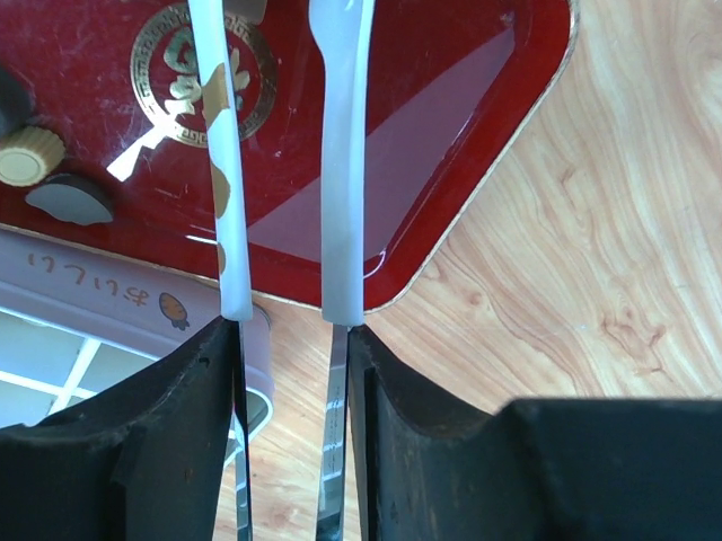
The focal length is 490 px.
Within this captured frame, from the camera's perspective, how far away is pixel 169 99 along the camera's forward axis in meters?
0.183

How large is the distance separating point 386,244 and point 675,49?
0.146 meters

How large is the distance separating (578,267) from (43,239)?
0.274 m

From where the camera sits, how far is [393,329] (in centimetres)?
29.2

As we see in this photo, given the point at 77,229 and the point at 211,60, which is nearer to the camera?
the point at 211,60

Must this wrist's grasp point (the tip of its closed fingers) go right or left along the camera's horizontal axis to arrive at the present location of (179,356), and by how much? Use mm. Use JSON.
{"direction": "left", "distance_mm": 19}

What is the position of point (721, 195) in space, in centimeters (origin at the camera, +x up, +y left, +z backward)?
(3.9, -18.6, -27.0)

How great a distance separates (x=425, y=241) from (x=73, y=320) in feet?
0.512

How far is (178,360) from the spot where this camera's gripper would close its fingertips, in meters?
0.049

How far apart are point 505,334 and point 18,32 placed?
0.948ft

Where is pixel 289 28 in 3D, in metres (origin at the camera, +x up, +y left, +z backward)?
(0.090, 0.027, -0.177)

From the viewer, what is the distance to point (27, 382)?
0.646ft

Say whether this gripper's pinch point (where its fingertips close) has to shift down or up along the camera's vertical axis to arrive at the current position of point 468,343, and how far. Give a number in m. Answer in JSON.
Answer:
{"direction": "down", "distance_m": 0.028}

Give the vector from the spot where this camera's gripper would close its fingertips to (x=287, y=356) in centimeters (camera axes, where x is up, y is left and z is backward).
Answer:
(-3.5, 2.3, -14.4)

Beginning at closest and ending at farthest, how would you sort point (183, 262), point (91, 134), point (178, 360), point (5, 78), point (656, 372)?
point (178, 360) < point (5, 78) < point (91, 134) < point (183, 262) < point (656, 372)

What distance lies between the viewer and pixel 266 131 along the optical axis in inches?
7.86

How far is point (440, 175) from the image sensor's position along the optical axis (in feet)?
0.755

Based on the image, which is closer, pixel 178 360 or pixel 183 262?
pixel 178 360

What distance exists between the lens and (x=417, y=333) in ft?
0.976

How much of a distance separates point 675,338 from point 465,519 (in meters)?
0.360

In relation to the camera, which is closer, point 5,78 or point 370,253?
point 5,78

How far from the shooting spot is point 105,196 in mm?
196

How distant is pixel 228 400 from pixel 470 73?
159 mm

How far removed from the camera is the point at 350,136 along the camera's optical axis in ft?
0.439

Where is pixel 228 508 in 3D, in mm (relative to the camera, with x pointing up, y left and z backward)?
(-200, 111, -396)

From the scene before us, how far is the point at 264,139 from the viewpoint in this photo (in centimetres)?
20.2

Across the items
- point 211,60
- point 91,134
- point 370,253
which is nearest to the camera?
point 211,60
